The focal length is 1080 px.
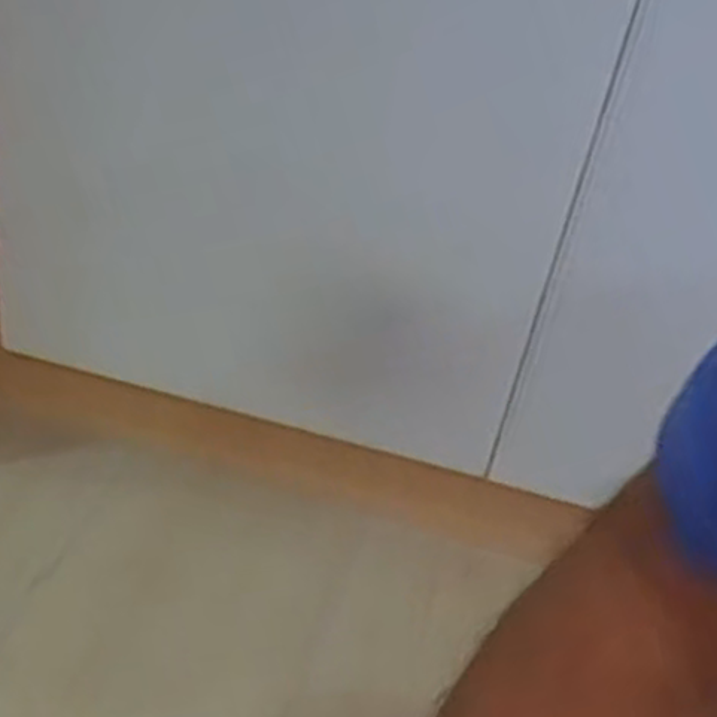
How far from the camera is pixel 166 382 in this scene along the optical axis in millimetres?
789

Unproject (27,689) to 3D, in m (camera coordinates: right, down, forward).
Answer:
(-0.212, 0.212, 0.655)

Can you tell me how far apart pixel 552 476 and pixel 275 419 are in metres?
0.202

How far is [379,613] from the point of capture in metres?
0.742

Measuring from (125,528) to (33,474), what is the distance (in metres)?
0.092

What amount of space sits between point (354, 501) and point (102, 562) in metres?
0.189

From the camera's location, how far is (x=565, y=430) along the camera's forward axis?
764mm

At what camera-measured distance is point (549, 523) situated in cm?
77.2

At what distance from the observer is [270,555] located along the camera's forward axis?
76.7 centimetres

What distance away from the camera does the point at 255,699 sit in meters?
0.685

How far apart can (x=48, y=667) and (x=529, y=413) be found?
0.369m

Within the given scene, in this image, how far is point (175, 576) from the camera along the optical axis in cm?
75.0

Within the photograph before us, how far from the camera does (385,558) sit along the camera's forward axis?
0.773 meters

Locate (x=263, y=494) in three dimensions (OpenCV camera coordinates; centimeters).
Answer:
(-7.1, 10.1, 79.4)

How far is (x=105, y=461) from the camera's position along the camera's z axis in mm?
816

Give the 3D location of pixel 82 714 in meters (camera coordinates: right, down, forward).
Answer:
(-0.174, 0.225, 0.647)

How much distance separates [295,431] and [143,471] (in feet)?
0.411
